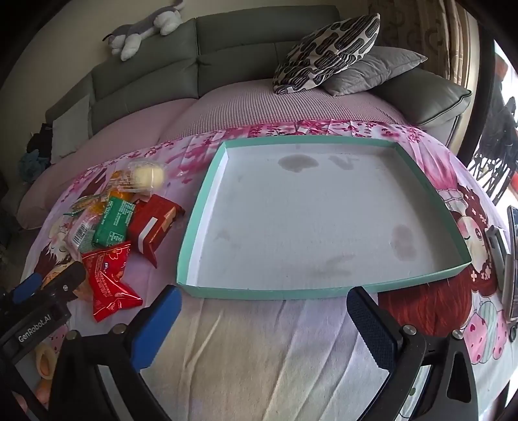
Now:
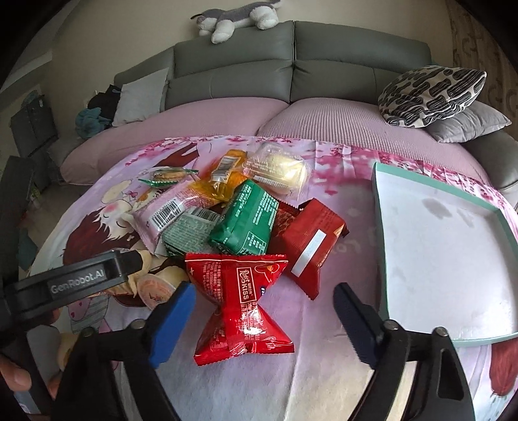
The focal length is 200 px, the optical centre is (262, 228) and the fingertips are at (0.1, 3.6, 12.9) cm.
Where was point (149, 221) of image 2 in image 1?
[71, 241]
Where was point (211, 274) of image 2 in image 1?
[90, 264]
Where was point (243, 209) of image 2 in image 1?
[107, 218]
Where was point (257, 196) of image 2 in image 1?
[117, 205]
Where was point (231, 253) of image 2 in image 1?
[102, 248]
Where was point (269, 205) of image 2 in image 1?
[127, 209]
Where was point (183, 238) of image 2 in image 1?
[86, 246]
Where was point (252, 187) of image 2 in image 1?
[113, 201]
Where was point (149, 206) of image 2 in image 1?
[71, 231]
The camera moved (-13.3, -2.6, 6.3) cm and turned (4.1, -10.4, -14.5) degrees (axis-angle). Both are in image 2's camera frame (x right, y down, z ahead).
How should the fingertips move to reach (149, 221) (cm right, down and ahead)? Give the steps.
Match in image 1: (71, 241)
Lens distortion: too large to triangulate
Estimated depth ≈ 19.2 cm
Right of the camera ≈ -12.3 cm
Down from the camera ≈ -0.8 cm
From the fingertips = (right, down, depth) - fingertips = (-12.3, -0.8, 19.2) - (0.1, 3.6, 12.9) = (-12.4, -4.4, 6.3) cm
Is that point where the fingertips would close? no
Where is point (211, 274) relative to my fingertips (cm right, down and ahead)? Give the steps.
Match in image 1: (90, 264)
Lens distortion: too large to triangulate
Estimated depth ≈ 12.4 cm
Right of the camera ≈ -3.3 cm
Down from the camera ≈ 3.0 cm
From the fingertips = (right, down, depth) - fingertips = (-3.3, 3.0, 12.4) - (0.1, 3.6, 12.9) = (-3.4, -0.6, -0.5) cm
Is that point where the fingertips would close? maybe
